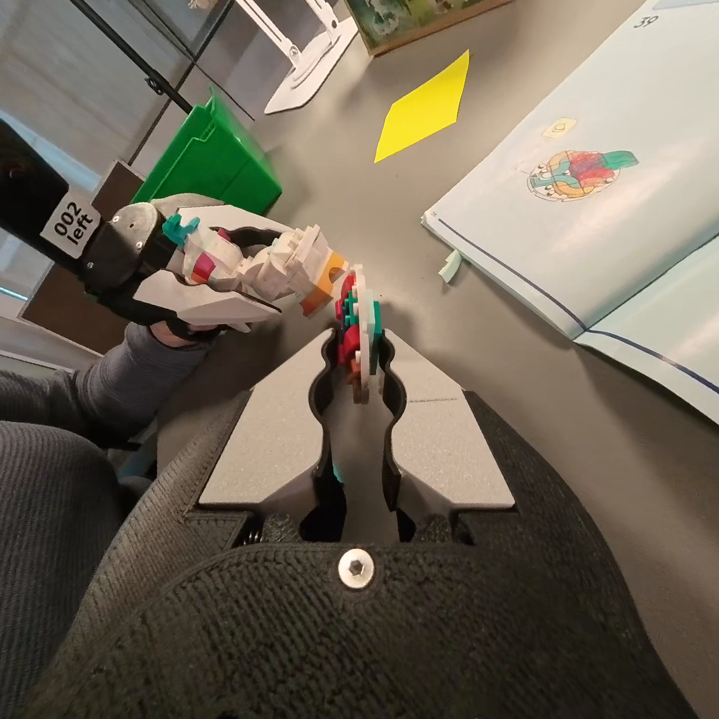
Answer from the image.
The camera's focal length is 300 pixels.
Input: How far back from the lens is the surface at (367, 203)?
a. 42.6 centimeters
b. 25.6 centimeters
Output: b
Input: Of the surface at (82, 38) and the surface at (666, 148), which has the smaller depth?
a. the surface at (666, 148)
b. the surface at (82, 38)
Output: a
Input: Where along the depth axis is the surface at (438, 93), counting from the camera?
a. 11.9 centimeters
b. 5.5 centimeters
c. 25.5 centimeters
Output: c
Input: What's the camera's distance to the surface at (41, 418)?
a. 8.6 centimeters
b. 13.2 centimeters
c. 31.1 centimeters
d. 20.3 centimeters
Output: c
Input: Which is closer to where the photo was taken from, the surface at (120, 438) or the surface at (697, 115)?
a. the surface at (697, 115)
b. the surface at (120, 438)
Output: a
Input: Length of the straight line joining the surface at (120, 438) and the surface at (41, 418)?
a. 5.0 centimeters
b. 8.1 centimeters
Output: b
